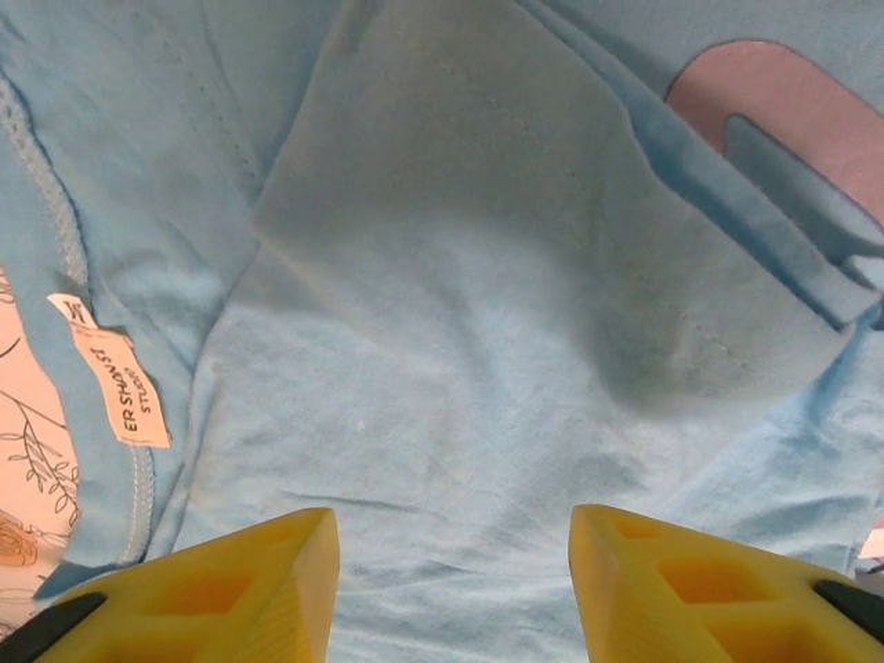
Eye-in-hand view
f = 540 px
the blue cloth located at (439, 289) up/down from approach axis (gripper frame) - up: 3 centimetres
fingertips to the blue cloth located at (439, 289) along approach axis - 5 centimetres
